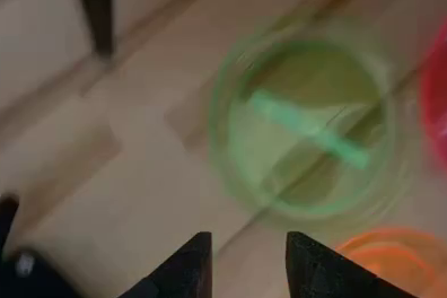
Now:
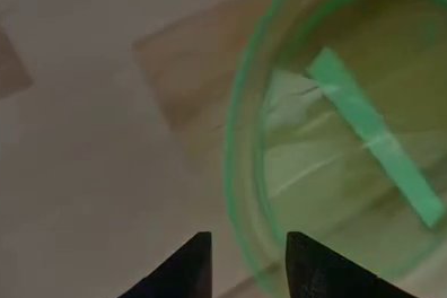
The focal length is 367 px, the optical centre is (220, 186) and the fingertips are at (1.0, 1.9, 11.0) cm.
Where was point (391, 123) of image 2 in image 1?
[309, 116]
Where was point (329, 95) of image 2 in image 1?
[264, 112]
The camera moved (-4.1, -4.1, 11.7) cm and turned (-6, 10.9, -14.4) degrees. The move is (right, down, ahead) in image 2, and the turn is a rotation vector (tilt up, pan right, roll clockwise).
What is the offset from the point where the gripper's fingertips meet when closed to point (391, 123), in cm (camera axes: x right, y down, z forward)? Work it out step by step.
Match in image 1: (309, 116)
Lens distortion: small
Without the rotation = (309, 116) rotated by (6, -10.9, 14.4) degrees = (258, 94)
Parallax in x = 258 - 391 = -133 px
Pixels from centre = 258 - 220 = 38 px
Depth = (focal length * move right - pixels from centre * move ahead) / parallax = (367 * (-4.1) - 38 * 11.7) / (-133) = (-1504.7 - 444.6) / (-133) = -1949.3 / (-133) = 14.7 cm
Right of the camera = (x - centre x) * depth / focal length = (391 - 220) * 14.7 / 367 = 6.8 cm
Down from the camera = (y - centre y) * depth / focal length = (123 - 186) * 14.7 / 367 = -2.5 cm
Offset = (right, down, depth) - fingertips = (6.8, -2.5, 14.7) - (1.0, 1.9, 11.0) = (5.8, -4.4, 3.7) cm
Between the fingers? no
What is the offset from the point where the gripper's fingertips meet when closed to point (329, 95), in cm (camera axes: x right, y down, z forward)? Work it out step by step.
Match in image 1: (264, 112)
Lens distortion: small
Without the rotation = (264, 112) rotated by (6, -10.9, 14.4) degrees = (217, 77)
Parallax in x = 217 - 329 = -112 px
Pixels from centre = 217 - 220 = -3 px
Depth = (focal length * move right - pixels from centre * move ahead) / parallax = (367 * (-4.1) - (-3) * 11.7) / (-112) = (-1504.7 - (-35.1)) / (-112) = -1469.6 / (-112) = 13.1 cm
Right of the camera = (x - centre x) * depth / focal length = (329 - 220) * 13.1 / 367 = 3.9 cm
Down from the camera = (y - centre y) * depth / focal length = (95 - 186) * 13.1 / 367 = -3.2 cm
Offset = (right, down, depth) - fingertips = (3.9, -3.2, 13.1) - (1.0, 1.9, 11.0) = (2.9, -5.1, 2.1) cm
Between the fingers? no
